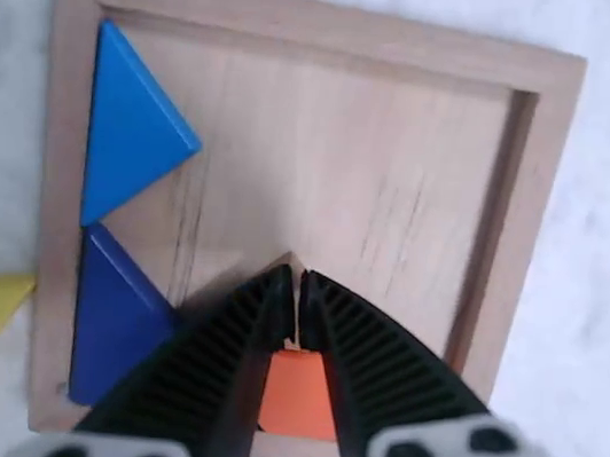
Operator: How far does the surface at column 134, row 143 lie from the point of view of this shot? I need it in inches. Roughly is fine.
Robot: 5 in
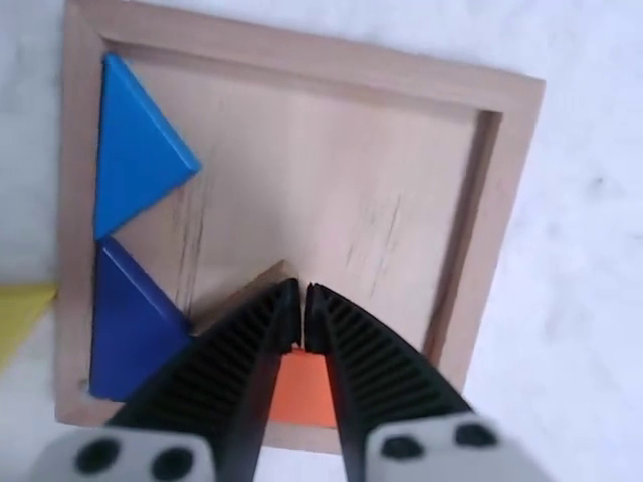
Operator: How far does the surface at column 564, row 146 lie from the point of view of this shot?
A) 5 in
B) 3 in
Robot: A
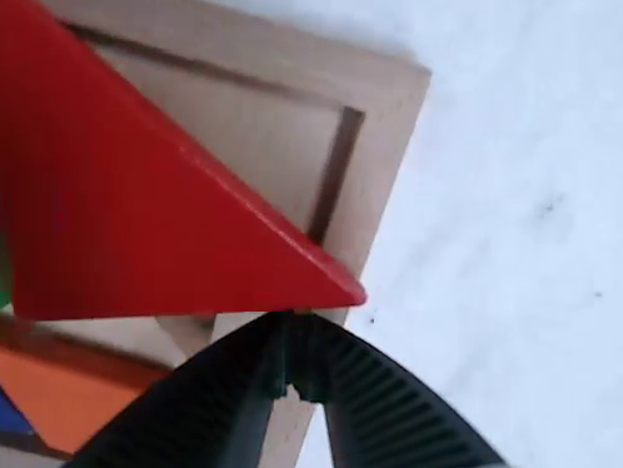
Operator: How far does the surface at column 250, row 339 lie from the point of view of this shot?
A) 4 in
B) 3 in
Robot: A
